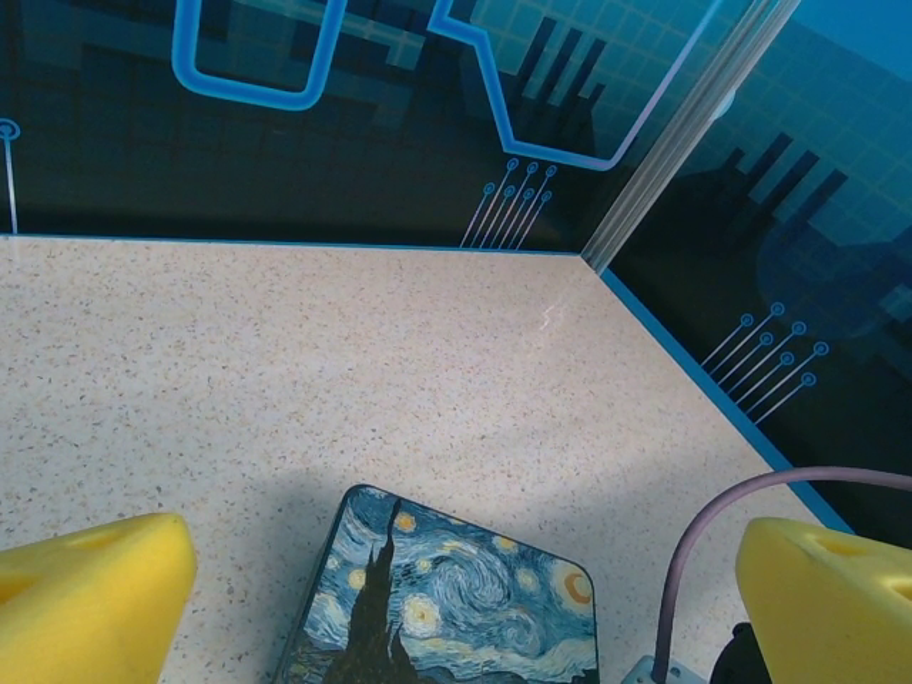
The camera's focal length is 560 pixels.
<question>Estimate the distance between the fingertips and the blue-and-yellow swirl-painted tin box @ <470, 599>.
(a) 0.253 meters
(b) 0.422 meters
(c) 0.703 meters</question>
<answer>(a)</answer>
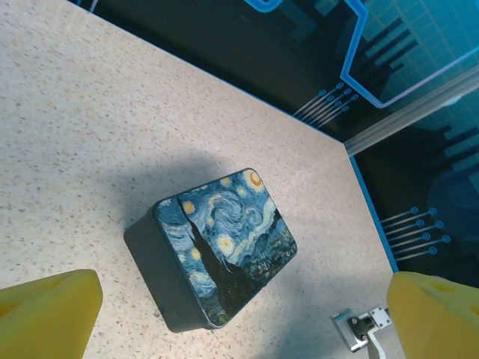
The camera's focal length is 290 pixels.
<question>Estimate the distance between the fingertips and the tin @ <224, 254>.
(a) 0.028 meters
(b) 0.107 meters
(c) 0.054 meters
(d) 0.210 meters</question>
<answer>(d)</answer>
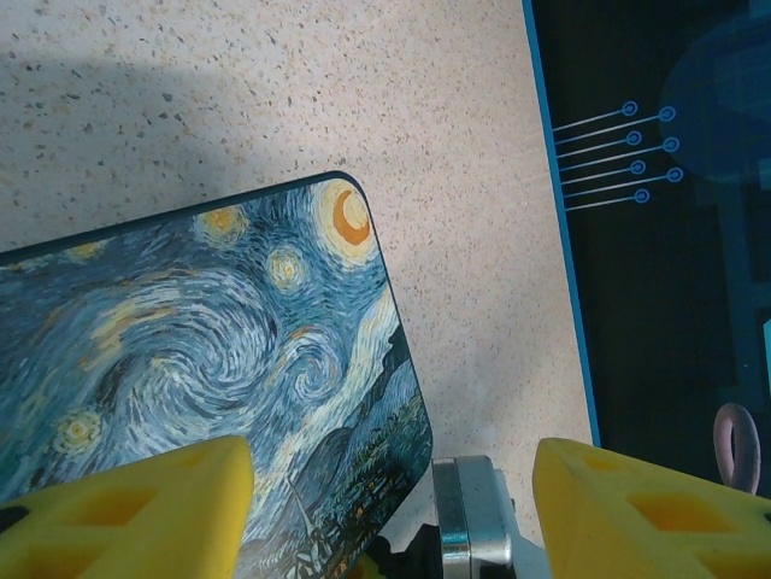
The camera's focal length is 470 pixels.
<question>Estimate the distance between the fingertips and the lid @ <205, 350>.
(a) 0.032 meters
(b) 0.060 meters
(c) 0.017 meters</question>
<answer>(b)</answer>
